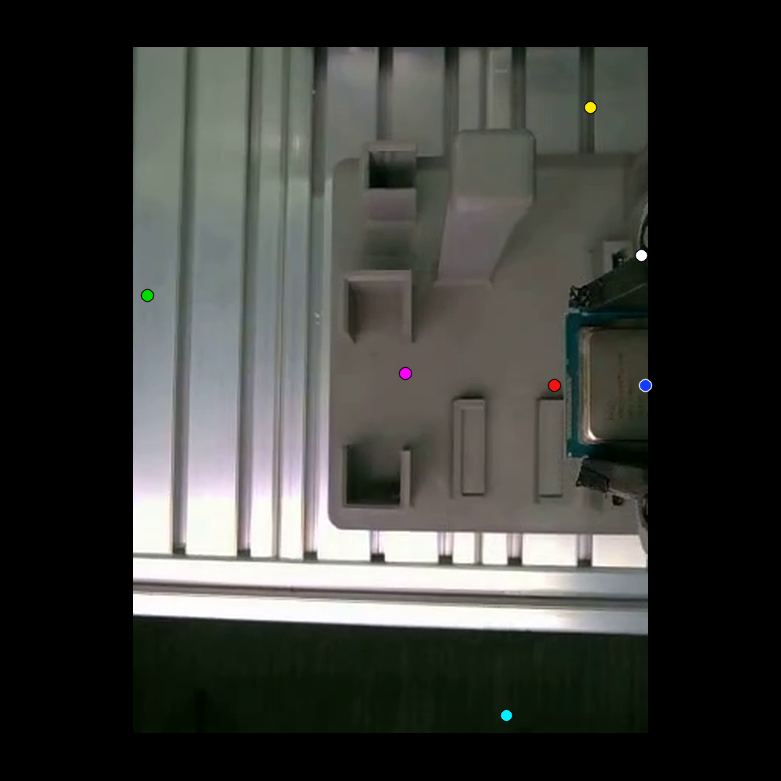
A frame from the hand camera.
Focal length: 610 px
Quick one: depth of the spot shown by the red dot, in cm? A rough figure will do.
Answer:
35
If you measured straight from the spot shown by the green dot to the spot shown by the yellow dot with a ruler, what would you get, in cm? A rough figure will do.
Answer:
29
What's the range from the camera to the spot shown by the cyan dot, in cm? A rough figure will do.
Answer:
115
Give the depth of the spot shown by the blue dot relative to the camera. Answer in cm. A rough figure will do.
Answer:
15
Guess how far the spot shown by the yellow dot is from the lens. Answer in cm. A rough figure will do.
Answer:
37
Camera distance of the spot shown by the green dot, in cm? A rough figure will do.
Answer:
37
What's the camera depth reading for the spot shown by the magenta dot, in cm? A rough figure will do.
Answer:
35
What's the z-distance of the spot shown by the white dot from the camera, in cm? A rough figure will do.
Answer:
12
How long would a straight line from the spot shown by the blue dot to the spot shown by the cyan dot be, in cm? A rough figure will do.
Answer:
119
